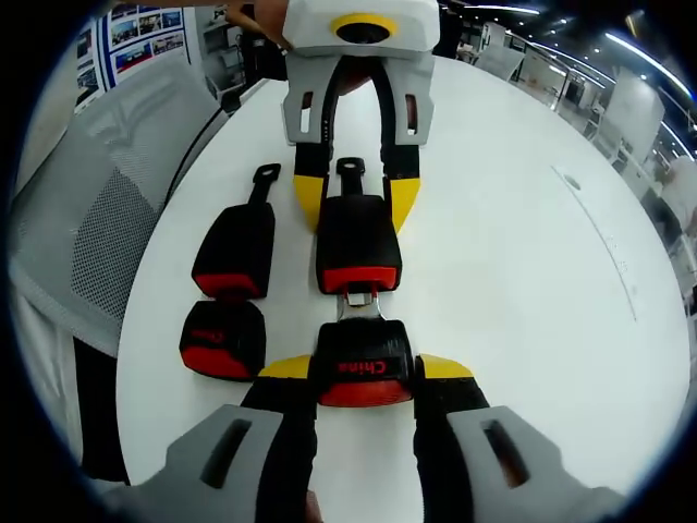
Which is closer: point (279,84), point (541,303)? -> Point (541,303).
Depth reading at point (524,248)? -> ~17.1 centimeters.
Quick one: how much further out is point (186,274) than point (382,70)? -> ~5.6 centimeters.
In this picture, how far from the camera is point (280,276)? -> ~15.6 centimeters.
